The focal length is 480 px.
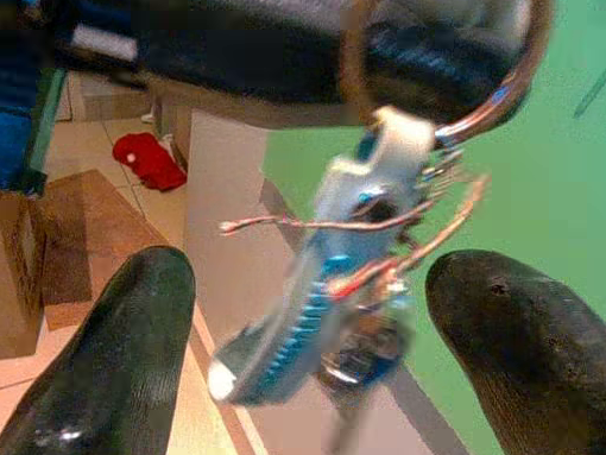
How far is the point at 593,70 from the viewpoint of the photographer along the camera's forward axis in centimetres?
26.2

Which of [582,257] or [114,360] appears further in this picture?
[582,257]

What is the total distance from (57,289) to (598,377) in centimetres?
109.1

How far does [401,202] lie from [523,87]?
0.030 meters

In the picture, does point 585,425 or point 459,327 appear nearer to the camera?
point 585,425

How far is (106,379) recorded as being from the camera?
0.207 ft

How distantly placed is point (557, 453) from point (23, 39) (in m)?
0.110

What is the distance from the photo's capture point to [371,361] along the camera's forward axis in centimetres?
9.8

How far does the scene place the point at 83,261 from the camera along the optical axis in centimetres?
105.1

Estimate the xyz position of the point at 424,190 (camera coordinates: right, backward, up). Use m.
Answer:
(0.022, -0.088, 0.007)

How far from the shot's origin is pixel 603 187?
0.265 m

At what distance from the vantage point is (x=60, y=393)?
60 millimetres

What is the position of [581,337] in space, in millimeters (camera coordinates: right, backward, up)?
(39, -68, -15)

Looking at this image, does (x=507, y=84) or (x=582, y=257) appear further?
(x=582, y=257)

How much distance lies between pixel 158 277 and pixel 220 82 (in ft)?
0.122

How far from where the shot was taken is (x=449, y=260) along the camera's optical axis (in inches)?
3.69

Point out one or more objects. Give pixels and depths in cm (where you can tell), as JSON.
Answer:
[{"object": "keys", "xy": [335, 297], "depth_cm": 8.9}, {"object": "metal ring", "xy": [444, 65]}]

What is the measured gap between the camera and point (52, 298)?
3.200ft
